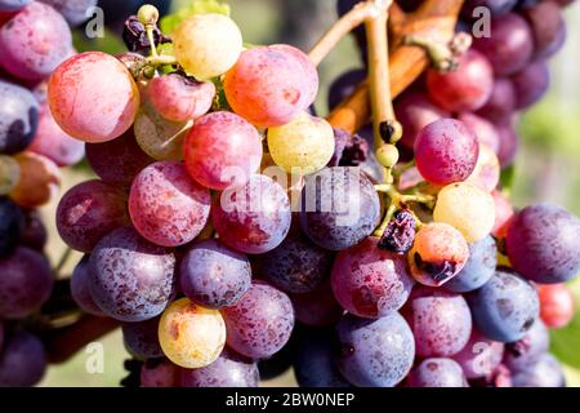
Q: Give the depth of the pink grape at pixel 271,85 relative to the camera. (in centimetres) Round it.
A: 19
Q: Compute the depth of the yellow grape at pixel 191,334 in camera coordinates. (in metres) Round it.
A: 0.20
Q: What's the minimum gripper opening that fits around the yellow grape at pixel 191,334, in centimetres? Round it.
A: 1
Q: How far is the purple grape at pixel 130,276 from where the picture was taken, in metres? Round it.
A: 0.20
